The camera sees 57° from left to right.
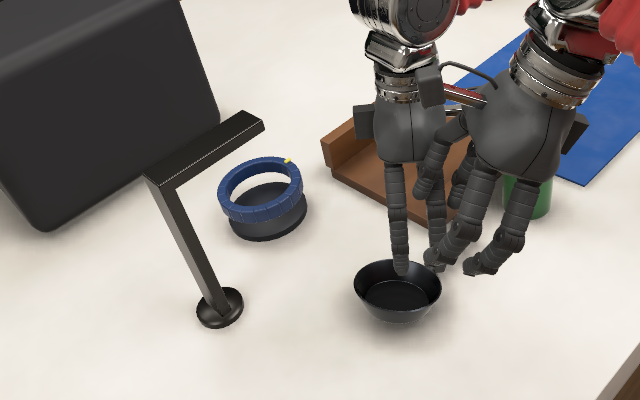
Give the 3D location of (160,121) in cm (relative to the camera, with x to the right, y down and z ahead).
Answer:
(-25.8, -12.7, 95.5)

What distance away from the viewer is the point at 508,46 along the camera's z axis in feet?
3.488

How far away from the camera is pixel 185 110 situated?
0.978 meters

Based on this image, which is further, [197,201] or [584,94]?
[197,201]

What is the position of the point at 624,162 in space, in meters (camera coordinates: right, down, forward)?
(0.411, -0.051, 0.796)

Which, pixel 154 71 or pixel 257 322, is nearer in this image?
pixel 257 322

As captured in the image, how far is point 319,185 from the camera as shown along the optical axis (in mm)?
884

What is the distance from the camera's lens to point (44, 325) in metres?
0.778

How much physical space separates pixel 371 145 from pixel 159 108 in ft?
1.130

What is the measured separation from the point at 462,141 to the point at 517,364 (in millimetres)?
364

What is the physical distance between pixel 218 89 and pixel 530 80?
33.34 inches

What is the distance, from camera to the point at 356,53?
1.165 metres

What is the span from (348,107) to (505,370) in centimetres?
55.7

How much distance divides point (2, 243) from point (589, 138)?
901mm

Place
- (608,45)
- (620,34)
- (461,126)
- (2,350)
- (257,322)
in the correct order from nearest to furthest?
(620,34), (608,45), (461,126), (257,322), (2,350)

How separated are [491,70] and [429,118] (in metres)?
0.541

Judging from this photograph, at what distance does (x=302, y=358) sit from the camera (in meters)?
0.663

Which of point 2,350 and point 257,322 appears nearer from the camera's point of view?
point 257,322

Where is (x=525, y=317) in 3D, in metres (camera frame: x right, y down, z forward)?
(0.226, 0.129, 0.647)

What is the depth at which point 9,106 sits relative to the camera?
791 mm

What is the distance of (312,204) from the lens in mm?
855

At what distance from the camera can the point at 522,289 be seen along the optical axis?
67.6 centimetres

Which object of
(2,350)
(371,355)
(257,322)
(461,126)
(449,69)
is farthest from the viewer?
(449,69)
